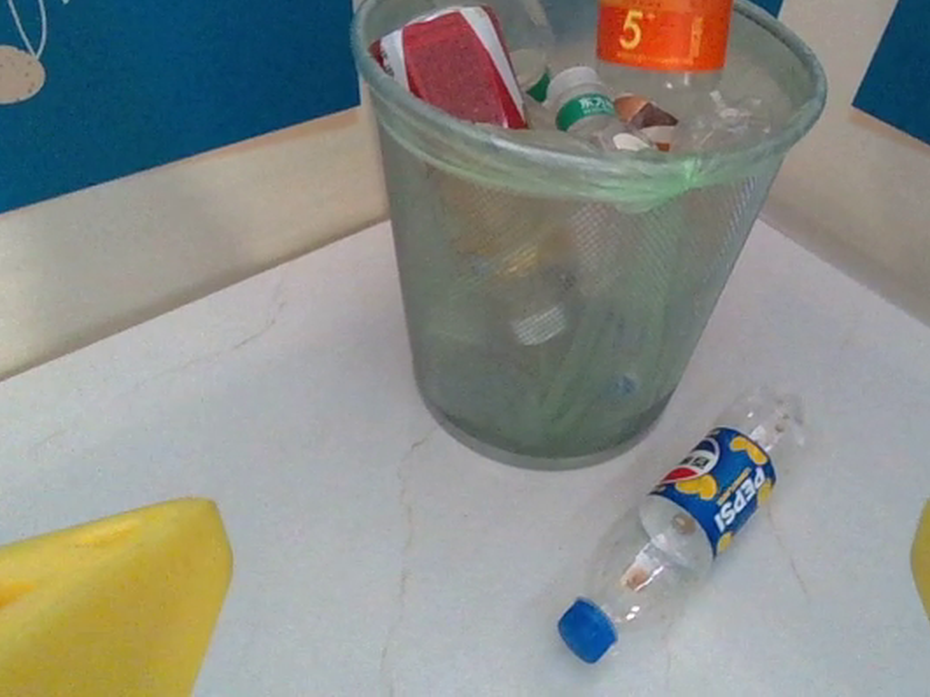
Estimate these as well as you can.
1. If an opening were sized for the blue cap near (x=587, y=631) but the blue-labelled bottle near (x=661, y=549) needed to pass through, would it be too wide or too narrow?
too narrow
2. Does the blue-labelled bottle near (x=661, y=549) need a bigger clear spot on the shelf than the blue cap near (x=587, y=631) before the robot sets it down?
yes
